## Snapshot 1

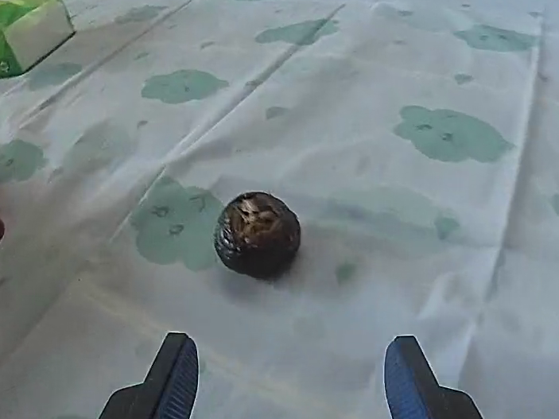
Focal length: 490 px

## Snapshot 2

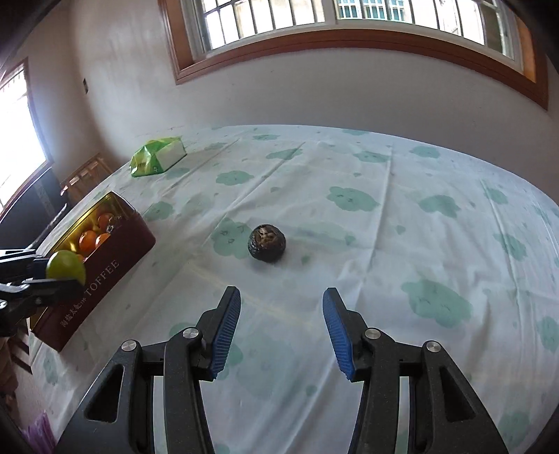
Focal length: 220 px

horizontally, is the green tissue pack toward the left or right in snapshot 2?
Left
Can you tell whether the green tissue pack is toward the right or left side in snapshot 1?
Left
